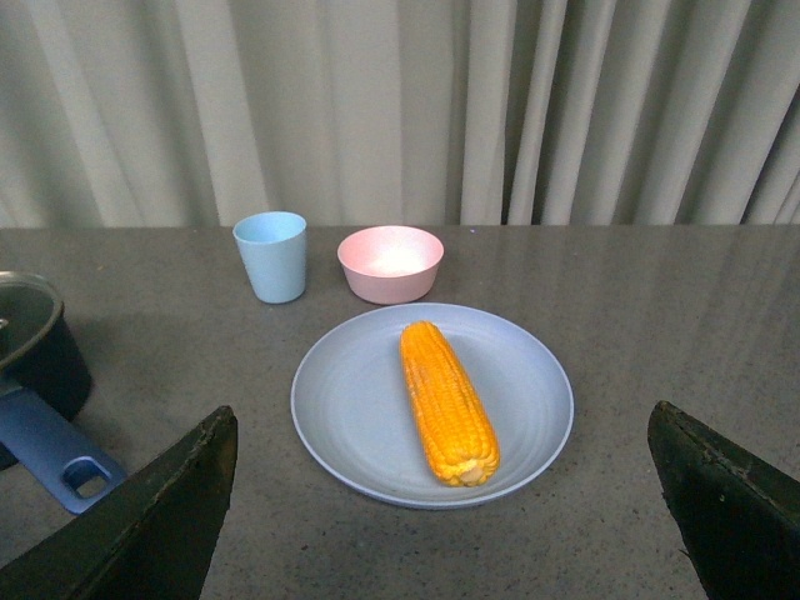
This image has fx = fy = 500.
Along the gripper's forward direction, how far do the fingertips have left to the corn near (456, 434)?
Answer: Still 0.169 m.
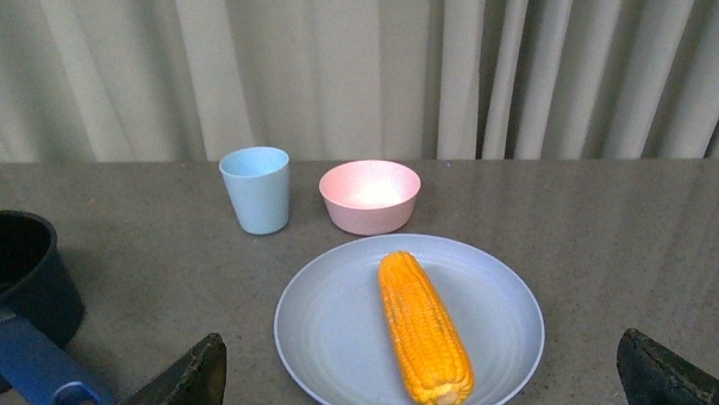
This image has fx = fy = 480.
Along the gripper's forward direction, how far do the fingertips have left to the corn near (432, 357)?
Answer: Still 0.170 m.
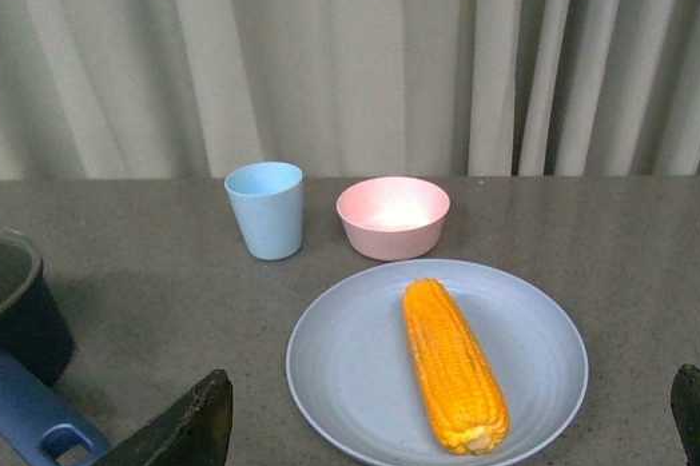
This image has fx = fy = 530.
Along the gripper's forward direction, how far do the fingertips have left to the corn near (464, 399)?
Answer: Still 0.169 m.
